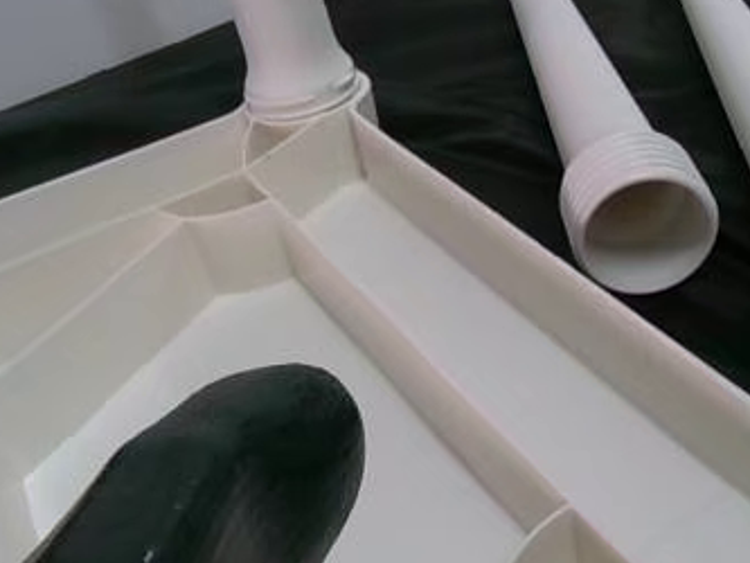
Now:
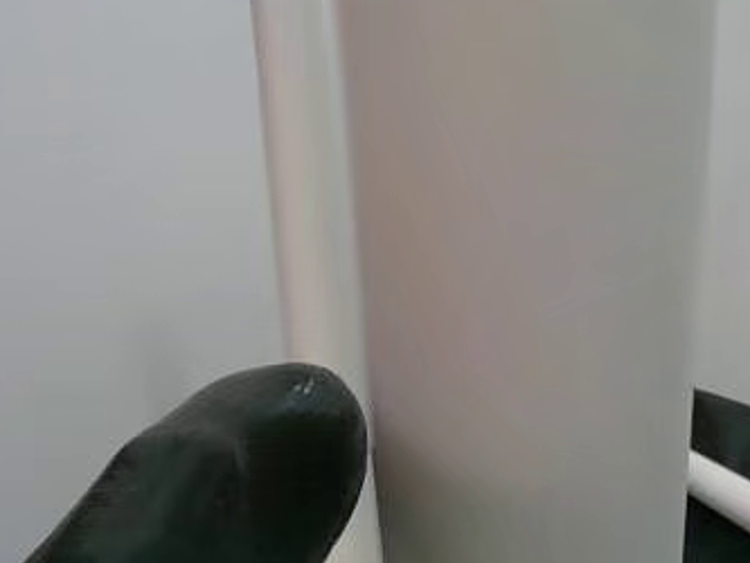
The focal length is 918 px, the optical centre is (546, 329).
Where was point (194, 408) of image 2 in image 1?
on the gripper
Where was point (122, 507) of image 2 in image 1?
on the gripper
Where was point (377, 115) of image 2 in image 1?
moved
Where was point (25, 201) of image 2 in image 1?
out of view
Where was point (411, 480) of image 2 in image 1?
moved
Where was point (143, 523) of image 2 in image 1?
on the gripper
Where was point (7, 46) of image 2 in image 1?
out of view
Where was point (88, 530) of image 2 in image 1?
on the gripper
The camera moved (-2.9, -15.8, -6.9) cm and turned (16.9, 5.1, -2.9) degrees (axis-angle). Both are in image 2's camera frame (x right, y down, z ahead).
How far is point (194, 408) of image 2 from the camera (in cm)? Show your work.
Same point in image 1: it moves with the camera, so can't triangulate
Depth ≈ 8.1 cm
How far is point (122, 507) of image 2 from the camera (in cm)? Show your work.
Same point in image 1: it moves with the camera, so can't triangulate
Depth ≈ 6.7 cm
